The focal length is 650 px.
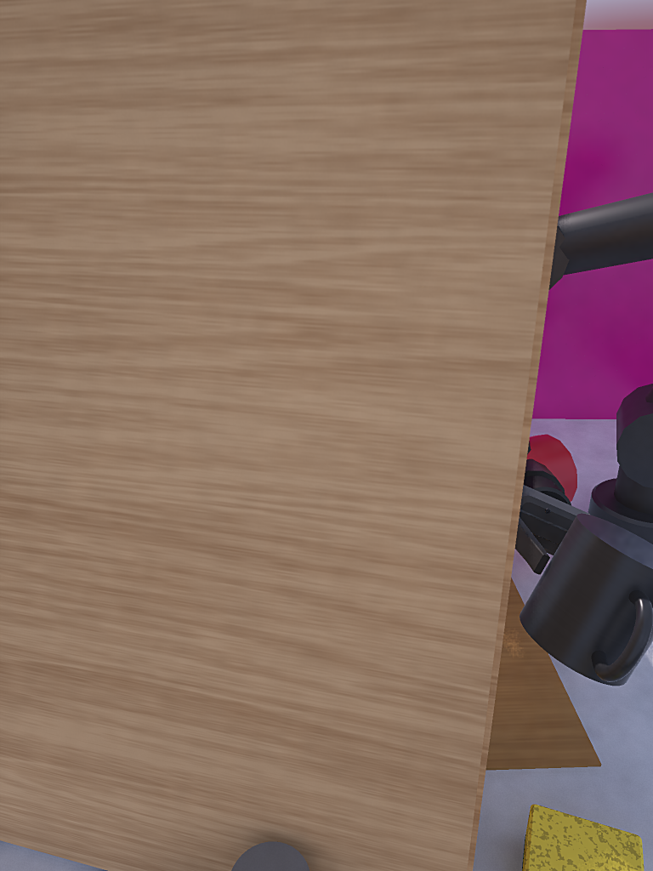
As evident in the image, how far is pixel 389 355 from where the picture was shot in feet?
0.807

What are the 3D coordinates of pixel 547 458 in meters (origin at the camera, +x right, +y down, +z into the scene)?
(0.239, 0.024, 0.710)

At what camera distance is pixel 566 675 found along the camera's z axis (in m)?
0.596

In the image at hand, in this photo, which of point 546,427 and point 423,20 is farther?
point 546,427

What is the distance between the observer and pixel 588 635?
1.463ft

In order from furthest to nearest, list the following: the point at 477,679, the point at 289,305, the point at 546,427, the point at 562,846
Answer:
the point at 546,427, the point at 562,846, the point at 477,679, the point at 289,305

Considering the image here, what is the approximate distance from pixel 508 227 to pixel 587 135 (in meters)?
0.902

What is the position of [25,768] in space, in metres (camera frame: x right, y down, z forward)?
(-0.190, 0.210, 0.413)

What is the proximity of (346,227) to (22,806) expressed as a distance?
1.406 ft

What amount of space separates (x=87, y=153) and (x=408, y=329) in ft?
0.449

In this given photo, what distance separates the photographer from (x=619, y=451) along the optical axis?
0.759 metres

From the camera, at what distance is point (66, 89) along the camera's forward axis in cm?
23.7

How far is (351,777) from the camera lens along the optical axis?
341 mm

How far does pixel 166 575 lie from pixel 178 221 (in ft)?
0.546

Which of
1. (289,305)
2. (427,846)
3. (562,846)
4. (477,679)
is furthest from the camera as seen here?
(562,846)

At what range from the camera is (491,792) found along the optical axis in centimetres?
49.0

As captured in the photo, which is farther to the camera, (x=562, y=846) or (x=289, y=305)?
(x=562, y=846)

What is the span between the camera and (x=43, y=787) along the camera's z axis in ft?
1.365

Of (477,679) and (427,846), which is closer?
(477,679)

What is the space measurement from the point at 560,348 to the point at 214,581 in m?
0.934

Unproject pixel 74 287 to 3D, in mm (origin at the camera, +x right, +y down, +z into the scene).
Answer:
(-103, -61, 268)

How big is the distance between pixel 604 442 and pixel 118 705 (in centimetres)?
90.8

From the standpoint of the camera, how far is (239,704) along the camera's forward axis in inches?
13.43
